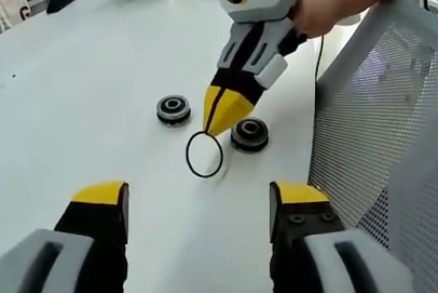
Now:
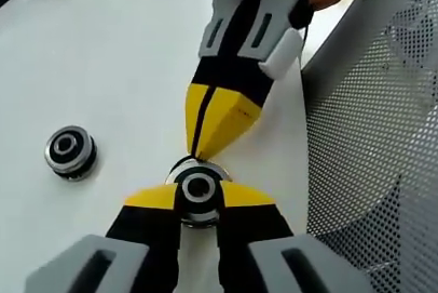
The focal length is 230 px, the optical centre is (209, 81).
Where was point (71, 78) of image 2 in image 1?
[160, 71]
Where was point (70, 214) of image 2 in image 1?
[170, 145]
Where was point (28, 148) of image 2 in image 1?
[132, 110]
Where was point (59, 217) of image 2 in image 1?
[161, 147]
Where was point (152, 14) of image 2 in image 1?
[214, 35]
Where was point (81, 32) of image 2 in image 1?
[159, 41]
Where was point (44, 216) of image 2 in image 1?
[149, 147]
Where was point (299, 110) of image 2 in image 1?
[312, 102]
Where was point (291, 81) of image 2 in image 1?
[309, 86]
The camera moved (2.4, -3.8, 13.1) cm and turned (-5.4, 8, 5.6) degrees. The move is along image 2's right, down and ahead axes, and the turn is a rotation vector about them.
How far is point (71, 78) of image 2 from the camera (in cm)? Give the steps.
Same point in image 1: (160, 71)
Lens distortion: too large to triangulate
Estimated depth ≈ 23.5 cm
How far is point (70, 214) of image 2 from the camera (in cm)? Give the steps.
Same point in image 1: (170, 145)
Lens distortion: too large to triangulate
Estimated depth ≈ 11.9 cm
